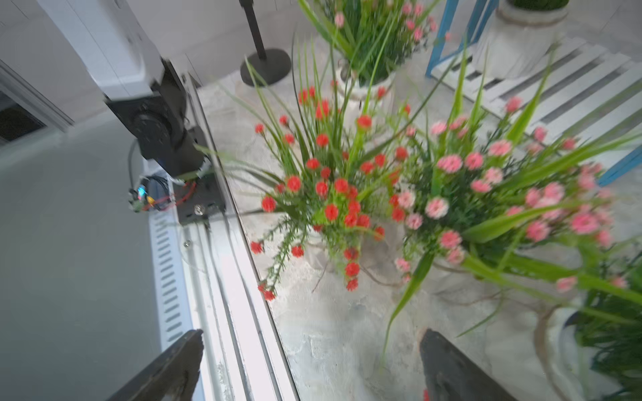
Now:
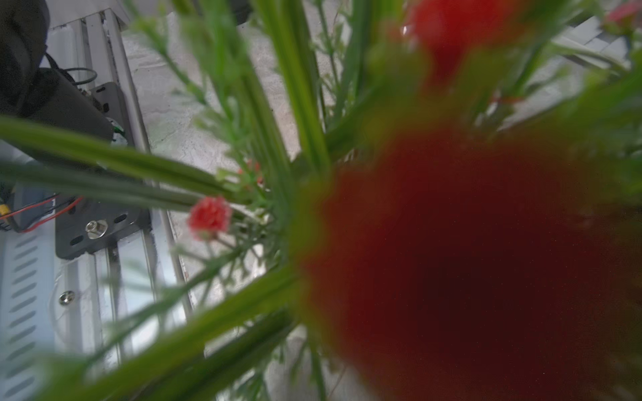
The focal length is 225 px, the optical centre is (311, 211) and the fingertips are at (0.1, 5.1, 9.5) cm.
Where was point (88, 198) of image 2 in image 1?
[192, 194]
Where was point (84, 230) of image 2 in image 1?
[193, 209]
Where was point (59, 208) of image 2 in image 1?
[177, 200]
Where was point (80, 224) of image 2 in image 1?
[189, 207]
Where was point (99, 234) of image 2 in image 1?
[200, 212]
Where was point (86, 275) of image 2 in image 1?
[194, 234]
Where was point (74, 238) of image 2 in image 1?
[187, 214]
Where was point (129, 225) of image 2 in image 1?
[215, 208]
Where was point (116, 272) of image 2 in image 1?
[209, 233]
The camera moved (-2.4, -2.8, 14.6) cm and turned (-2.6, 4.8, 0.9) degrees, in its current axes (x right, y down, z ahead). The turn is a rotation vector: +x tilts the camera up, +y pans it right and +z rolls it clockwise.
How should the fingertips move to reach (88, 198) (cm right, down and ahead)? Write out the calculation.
In image 1: (192, 194)
Lens distortion: small
Corrected for the turn = (192, 194) rotated by (2.6, -4.8, -0.9) degrees = (166, 185)
Disparity in x = 166 − 88 = 78 px
Pixels from centre = 166 − 311 = -145 px
Depth = (focal length × move right − pixels from centre × move ahead) / disparity = (225 × (-2.4) − (-145) × 14.6) / 78 = (-540 − (-2117)) / 78 = 1577 / 78 = 20.2 cm
Right of the camera = (x − centre x) × depth / focal length = (88 − 311) × 20.2 / 225 = -20.0 cm
Down from the camera = (y − centre y) × depth / focal length = (198 − 211) × 20.2 / 225 = -1.2 cm
Offset = (right, down, depth) − fingertips = (-20.0, -1.2, 20.2) − (0.1, 5.1, 9.5) = (-20.1, -6.3, 10.7) cm
Is that point where the fingertips would close? no
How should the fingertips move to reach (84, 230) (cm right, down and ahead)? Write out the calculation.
In image 1: (193, 209)
Lens distortion: small
Corrected for the turn = (193, 209) rotated by (2.6, -4.8, -0.9) degrees = (168, 201)
Disparity in x = 168 − 84 = 84 px
Pixels from centre = 168 − 311 = -143 px
Depth = (focal length × move right − pixels from centre × move ahead) / disparity = (225 × (-2.4) − (-143) × 14.6) / 84 = (-540 − (-2087.8)) / 84 = 1547.8 / 84 = 18.4 cm
Right of the camera ≈ -18.7 cm
Down from the camera ≈ 1.4 cm
Offset = (right, down, depth) − fingertips = (-18.7, 1.4, 18.4) − (0.1, 5.1, 9.5) = (-18.8, -3.7, 8.9) cm
Is that point where the fingertips would close? no
